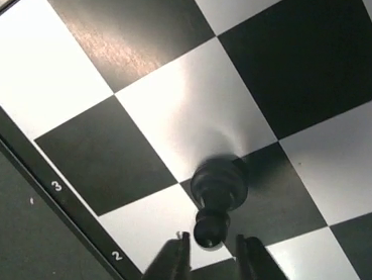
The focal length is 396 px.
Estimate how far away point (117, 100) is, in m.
0.10
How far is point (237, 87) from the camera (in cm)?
9.7
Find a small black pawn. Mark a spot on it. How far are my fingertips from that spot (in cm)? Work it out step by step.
Where the fingertips would meet: at (213, 257), depth ~ 9.6 cm
Small black pawn: at (218, 184), depth ~ 10.5 cm
Forward = object depth - fingertip depth = 10.5 - 9.6 = 0.9 cm
Right of the fingertips ~ 0.2 cm
Down from the fingertips ~ -1.6 cm
Total distance = sqrt(forward**2 + right**2 + down**2) = sqrt(0.9**2 + 0.2**2 + (-1.6)**2) = 1.8 cm
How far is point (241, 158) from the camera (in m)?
0.11
